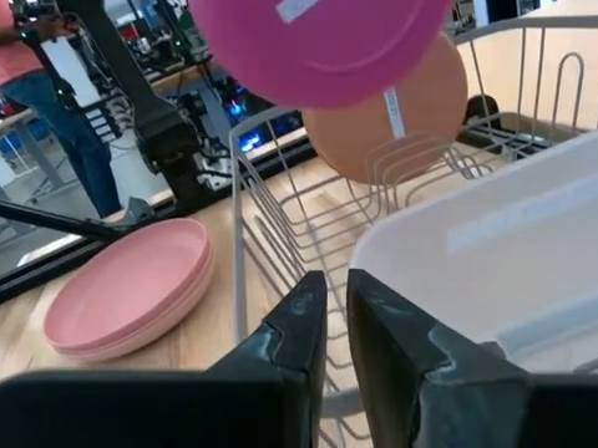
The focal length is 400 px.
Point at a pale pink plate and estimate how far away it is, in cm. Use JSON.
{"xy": [136, 279], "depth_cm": 47.6}
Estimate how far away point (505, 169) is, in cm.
15.4
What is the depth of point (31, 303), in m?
0.581
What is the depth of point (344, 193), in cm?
52.5
